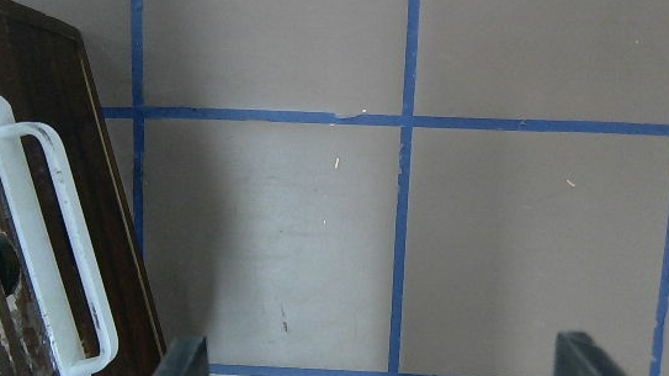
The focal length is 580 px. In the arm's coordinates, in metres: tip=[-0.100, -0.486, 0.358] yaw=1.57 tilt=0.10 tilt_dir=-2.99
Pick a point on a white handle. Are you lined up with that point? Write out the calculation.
White handle: pixel (4, 131)
Going straight down, the gripper lands at: (368, 208)
Offset right in the picture ≈ -0.219 m
Offset up in the picture ≈ 0.069 m
Picture right, in the arm's axes = (cos(yaw), sin(yaw)) = (cos(1.57), sin(1.57)) = (0.001, 1.000)
Picture up, in the arm's axes = (-sin(yaw), cos(yaw)) = (-1.000, 0.001)
Move = offset right × picture right + offset up × picture up = -0.219 × (0.001, 1.000) + 0.069 × (-1.000, 0.001) = (-0.069, -0.219) m
Target = tip + move = (-0.100, -0.486) + (-0.069, -0.219) = (-0.169, -0.705) m
Length of the move = √((-0.069)² + (-0.219)²) = 0.230 m
Lined up (within 0.02 m)? 0.230 ≥ 0.02, so no
